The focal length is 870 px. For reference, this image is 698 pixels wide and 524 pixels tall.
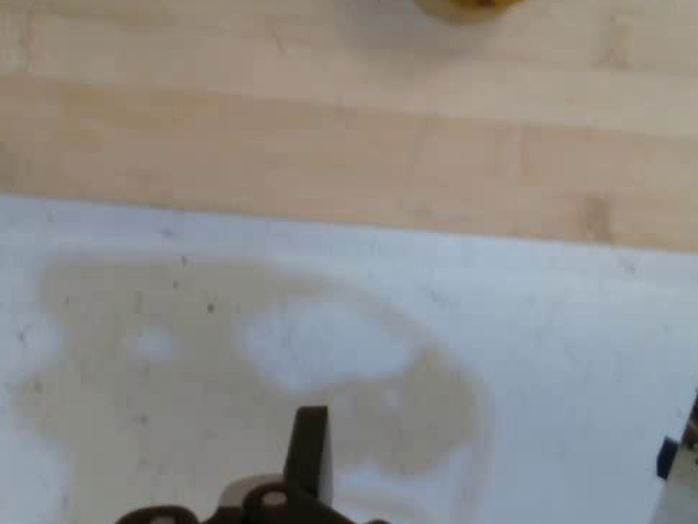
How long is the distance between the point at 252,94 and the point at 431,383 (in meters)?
0.144

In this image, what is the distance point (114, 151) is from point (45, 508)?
6.07 inches

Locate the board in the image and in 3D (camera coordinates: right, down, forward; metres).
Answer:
(328, 121), at (-0.008, -0.057, 0.356)

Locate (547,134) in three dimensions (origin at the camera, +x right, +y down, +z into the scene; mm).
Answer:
(82, -52, 359)

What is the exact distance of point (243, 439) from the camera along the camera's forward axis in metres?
0.373

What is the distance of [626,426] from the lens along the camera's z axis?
0.381 meters

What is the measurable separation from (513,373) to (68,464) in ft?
0.636

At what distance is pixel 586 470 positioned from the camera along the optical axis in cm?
38.1

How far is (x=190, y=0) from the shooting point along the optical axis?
351 millimetres

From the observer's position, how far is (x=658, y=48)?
358 millimetres

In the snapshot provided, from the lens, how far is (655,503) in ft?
1.259

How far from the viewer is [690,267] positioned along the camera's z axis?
380mm

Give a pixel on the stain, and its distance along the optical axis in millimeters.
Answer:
(256, 366), 372 millimeters

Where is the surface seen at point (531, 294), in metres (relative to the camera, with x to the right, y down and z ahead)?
(0.079, 0.014, 0.377)

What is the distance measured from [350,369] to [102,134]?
14.1 cm

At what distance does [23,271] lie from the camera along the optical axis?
366 millimetres
